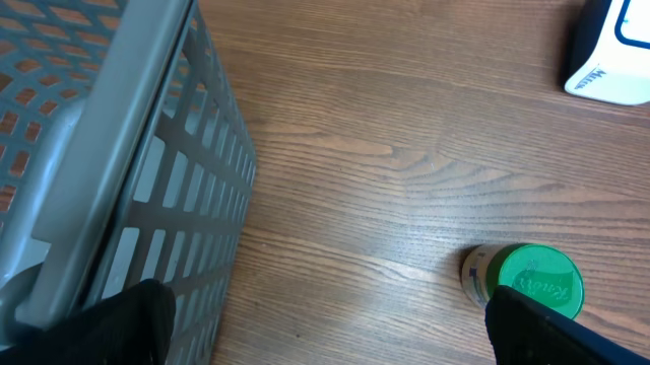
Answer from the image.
From the wrist cam's viewpoint, getting the tool on the grey plastic lattice basket @ (127,152) means going up.
The camera is separated from the grey plastic lattice basket @ (127,152) by 8.4 cm.
The lateral shift required before the jaws line up with the grey plastic lattice basket @ (127,152) is 5.0 cm to the left.
